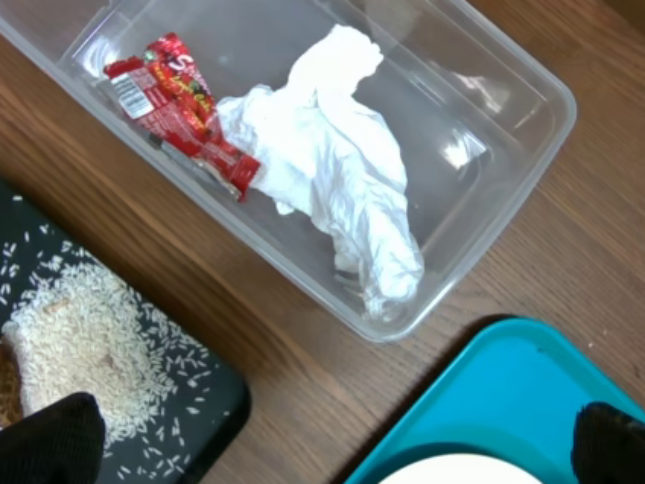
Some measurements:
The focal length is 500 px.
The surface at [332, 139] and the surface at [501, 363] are 0.21 meters apart.
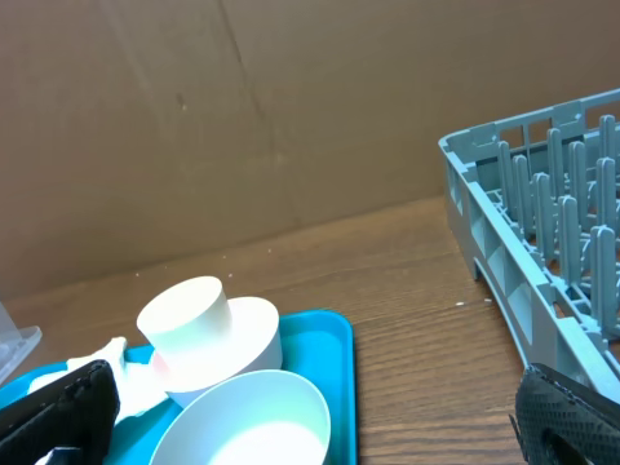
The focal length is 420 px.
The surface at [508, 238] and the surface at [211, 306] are 0.23 meters apart.
